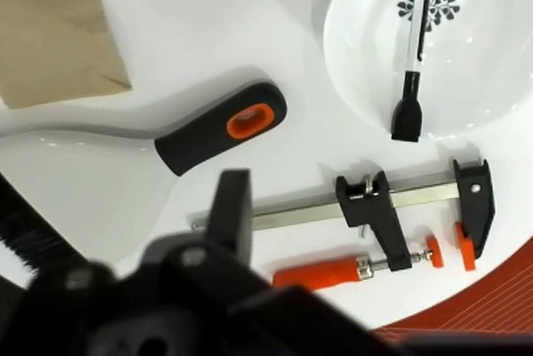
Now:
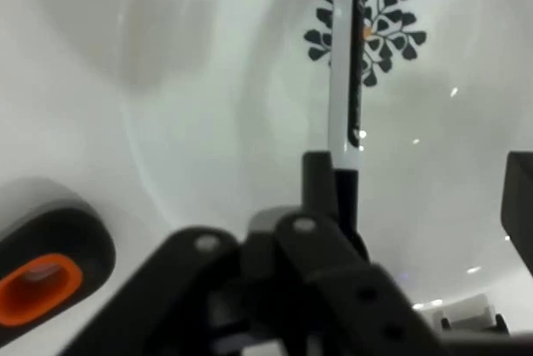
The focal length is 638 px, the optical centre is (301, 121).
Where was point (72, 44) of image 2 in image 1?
[280, 1]
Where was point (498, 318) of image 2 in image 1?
[484, 162]
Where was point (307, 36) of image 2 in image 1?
[399, 4]
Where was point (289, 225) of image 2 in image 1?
on the gripper
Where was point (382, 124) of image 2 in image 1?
[431, 52]
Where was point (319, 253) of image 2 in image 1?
on the gripper
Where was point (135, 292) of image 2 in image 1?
on the gripper
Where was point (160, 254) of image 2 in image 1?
on the gripper
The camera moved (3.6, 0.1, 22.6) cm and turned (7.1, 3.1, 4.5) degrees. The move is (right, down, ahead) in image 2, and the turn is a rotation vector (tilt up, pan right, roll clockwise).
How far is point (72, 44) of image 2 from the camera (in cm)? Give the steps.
In image 1: (280, 1)
Lens distortion: small
With the camera's turn undone = (280, 1) rotated by (-7.1, -3.1, -4.5) degrees = (240, 84)
Shift in x = 240 - 72 = 168 px
Pixels from centre = 240 - 301 = -61 px
Depth = (focal length * move right - pixels from centre * move ahead) / shift = (638 * 3.6 - (-61) * 22.6) / 168 = (2296.8 - (-1378.6)) / 168 = 3675.4 / 168 = 21.9 cm
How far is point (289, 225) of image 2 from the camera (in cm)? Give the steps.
In image 1: it moves with the camera, so can't triangulate
Depth by eye ≈ 12.5 cm
